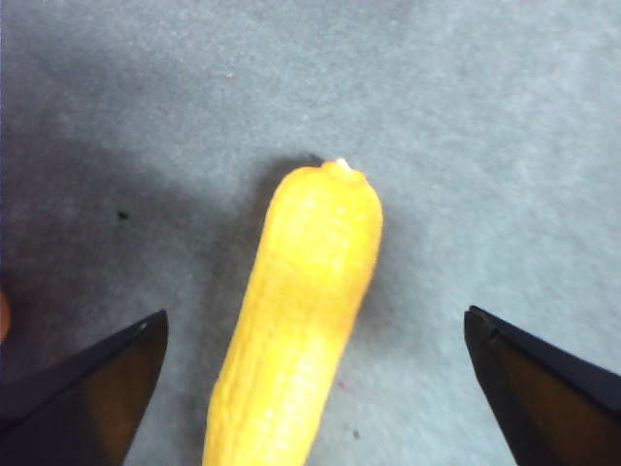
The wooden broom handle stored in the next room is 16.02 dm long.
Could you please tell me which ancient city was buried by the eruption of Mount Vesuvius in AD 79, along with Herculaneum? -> Pompeii
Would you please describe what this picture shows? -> A long, rounded yellow object that looks like a vegetable lies on a grey surface, with dark gripper fingers at the lower corners and part of a rounded orange item at the left edge.
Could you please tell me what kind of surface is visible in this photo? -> It is a plain grey surface with a few small dark specks on it.
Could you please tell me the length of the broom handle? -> The broom handle is 16.02 dm long.
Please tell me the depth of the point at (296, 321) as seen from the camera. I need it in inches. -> 5.6 inches.
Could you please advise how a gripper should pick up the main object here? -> Please close the jaws gently across its narrow sides near the middle, so that it isn't squashed or rolled away.
